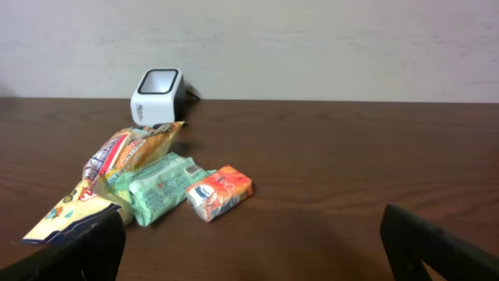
Of the left or right border of the picture, which does the teal pack sit nearer to?
=> left
If the image were mistakenly rotated a full 360 degrees, which side of centre would the teal pack land on, left or right?
=> left
